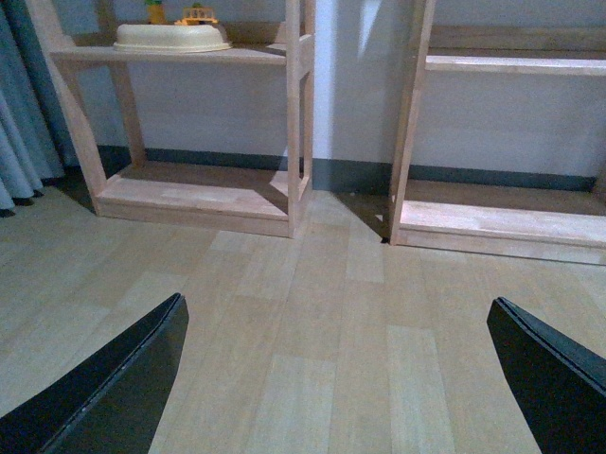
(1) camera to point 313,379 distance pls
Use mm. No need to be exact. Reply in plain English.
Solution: Looks like 667 mm.
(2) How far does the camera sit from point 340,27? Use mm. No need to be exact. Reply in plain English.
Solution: 1049 mm, roughly.
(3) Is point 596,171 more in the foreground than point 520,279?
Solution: no
